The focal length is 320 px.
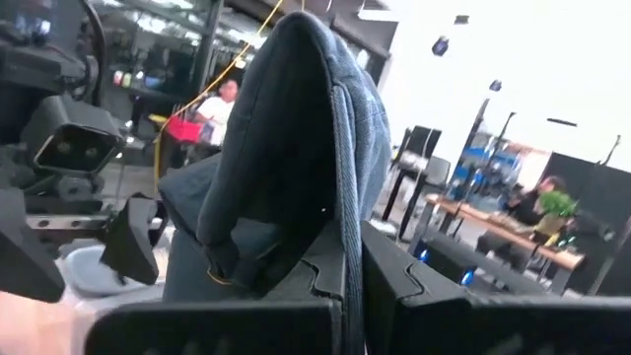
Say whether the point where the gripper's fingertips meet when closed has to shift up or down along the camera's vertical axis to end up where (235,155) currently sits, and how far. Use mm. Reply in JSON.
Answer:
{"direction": "up", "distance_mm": 27}

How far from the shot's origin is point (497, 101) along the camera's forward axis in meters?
4.22

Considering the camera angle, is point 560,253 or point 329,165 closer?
point 329,165

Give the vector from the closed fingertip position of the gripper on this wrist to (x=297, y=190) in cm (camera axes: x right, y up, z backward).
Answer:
(-2.1, 1.3, -3.1)

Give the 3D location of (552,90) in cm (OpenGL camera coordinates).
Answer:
(272.3, 102.7, -371.7)

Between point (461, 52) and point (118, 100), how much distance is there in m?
4.70

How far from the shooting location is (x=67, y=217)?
238 mm

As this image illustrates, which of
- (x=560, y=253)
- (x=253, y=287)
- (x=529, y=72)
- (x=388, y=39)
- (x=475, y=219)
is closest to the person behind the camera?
(x=253, y=287)

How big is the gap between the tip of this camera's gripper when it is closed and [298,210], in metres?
0.04

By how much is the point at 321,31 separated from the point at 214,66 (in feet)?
13.81

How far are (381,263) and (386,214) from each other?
4444mm

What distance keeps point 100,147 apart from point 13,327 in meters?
0.47

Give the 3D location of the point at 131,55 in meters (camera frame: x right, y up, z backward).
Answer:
(-2.076, 1.325, -3.435)

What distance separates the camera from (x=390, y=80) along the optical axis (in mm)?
5688

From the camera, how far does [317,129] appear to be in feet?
0.43

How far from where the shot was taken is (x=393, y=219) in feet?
14.18

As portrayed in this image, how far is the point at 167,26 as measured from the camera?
11.635 ft

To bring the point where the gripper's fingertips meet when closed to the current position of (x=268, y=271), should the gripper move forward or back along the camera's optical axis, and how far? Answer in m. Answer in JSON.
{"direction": "forward", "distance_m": 0.026}

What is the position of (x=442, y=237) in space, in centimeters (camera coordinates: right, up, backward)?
(114.4, -57.0, -301.8)

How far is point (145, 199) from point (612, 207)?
13.240 ft

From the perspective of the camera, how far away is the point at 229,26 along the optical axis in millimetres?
3899

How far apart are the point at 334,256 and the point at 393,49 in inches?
246.22

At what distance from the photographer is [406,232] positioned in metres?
3.79

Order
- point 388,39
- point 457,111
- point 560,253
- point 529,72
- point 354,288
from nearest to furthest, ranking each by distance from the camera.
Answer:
1. point 354,288
2. point 560,253
3. point 529,72
4. point 457,111
5. point 388,39

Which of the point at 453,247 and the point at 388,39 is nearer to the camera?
the point at 453,247

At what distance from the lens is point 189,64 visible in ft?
12.31

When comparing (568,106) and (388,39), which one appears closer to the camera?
(568,106)
